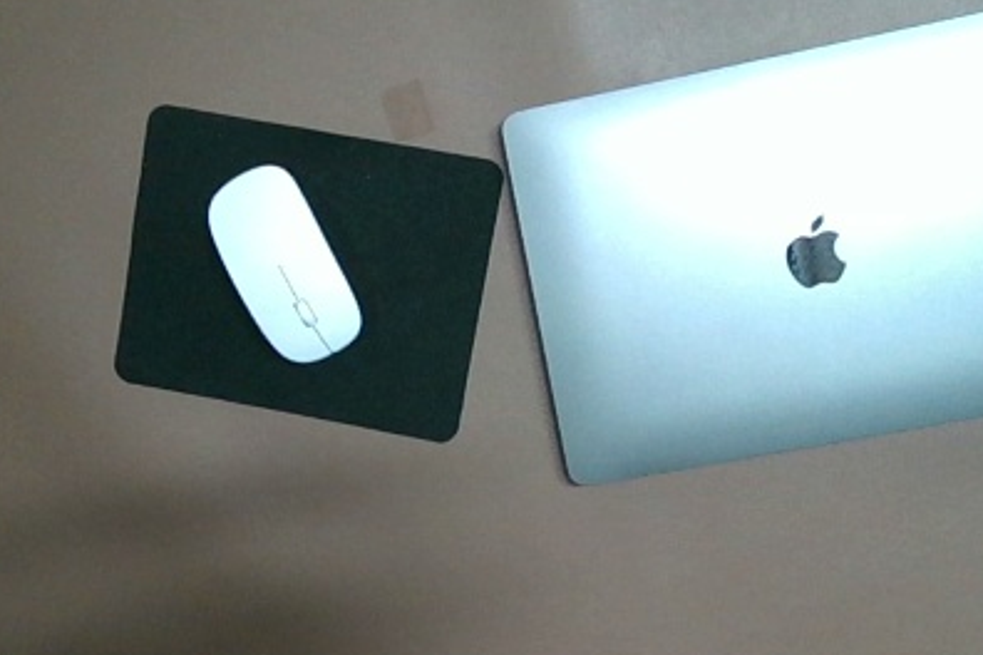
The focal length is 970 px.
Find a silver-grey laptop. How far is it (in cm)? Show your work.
Pixel: (842, 239)
Edge pixels: (787, 56), (856, 434)
Apparent span = sqrt((856 - 787)^2 + (434 - 56)^2) = 384 px
Physical span: about 20.7 cm
Depth = focal length * physical span / apparent span = 970 * 20.7 / 384 = 52.3 cm
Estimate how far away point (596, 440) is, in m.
0.542
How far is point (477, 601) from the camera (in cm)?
56.6
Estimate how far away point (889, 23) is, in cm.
50.5
